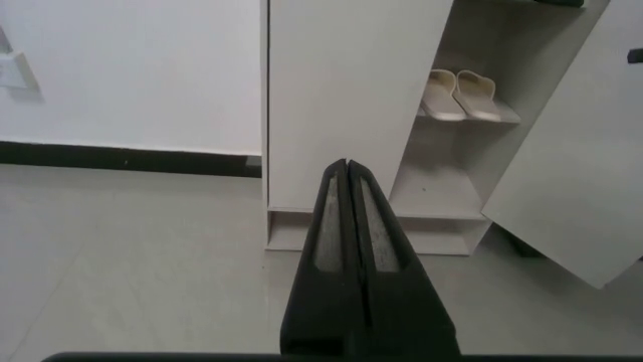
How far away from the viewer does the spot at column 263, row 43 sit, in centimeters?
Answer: ~45.8 centimeters
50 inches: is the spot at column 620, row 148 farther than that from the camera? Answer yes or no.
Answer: No
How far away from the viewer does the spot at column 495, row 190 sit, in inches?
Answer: ~27.9 inches
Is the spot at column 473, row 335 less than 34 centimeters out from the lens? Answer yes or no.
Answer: No
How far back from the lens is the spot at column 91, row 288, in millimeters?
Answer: ~690 millimeters
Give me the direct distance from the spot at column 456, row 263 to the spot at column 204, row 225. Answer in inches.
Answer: ~25.6 inches
